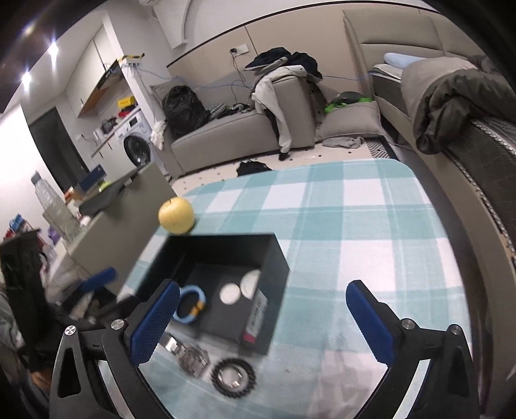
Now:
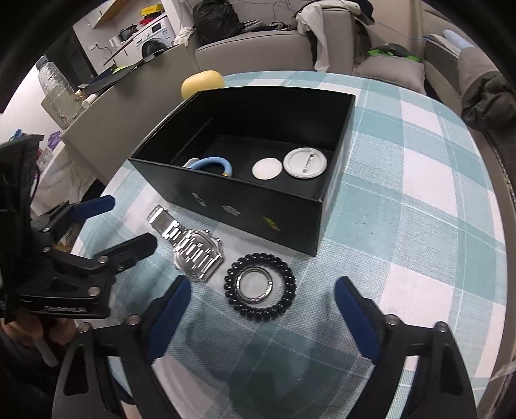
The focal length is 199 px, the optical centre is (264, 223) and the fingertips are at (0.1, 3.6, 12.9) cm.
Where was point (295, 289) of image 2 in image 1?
[255, 378]
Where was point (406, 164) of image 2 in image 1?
[342, 259]
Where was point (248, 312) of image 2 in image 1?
[229, 394]
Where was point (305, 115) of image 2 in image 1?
[246, 251]
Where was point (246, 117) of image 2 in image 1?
[208, 253]
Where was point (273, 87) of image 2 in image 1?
[218, 236]
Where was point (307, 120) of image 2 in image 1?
[249, 253]
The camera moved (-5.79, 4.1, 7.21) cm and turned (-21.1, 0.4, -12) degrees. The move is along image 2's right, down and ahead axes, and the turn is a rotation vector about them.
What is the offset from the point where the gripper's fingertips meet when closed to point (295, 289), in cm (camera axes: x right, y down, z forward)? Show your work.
Same point in image 1: (255, 378)
Lens distortion: too large to triangulate
Depth ≈ 13.1 cm
Right of the camera ≈ 2.2 cm
Down from the camera ≈ 4.6 cm
From the fingertips = (right, down, depth) - fingertips = (2.2, 4.6, 13.1) - (0.1, 3.6, 12.9) = (2.1, 1.0, 0.2) cm
Between the fingers? maybe
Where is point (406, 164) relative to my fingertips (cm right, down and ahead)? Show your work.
Same point in image 1: (342, 259)
Lens distortion: too large to triangulate
Depth ≈ 16.8 cm
Right of the camera ≈ 15.4 cm
Down from the camera ≈ -6.4 cm
From the fingertips = (right, down, depth) - fingertips = (15.4, -6.4, 16.8) - (0.1, 3.6, 12.9) = (15.3, -10.0, 3.9) cm
Between the fingers? no
